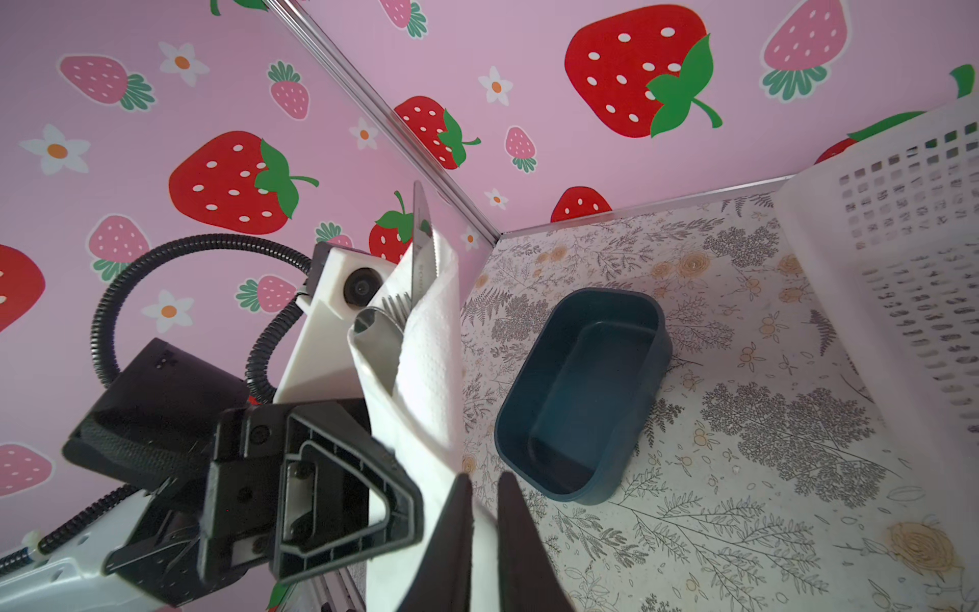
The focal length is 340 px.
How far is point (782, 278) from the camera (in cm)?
38.5
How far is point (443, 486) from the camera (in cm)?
10.8
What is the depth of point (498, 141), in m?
0.68
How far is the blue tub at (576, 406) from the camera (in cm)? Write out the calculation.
Real size ~ 16.7 cm
Edges: (524, 365), (647, 417)
Apparent size = sqrt((647 - 524)**2 + (417 - 365)**2) = 134 px
Distance = focal length * real size / apparent size = 340 * 16.7 / 134 = 42.4 cm
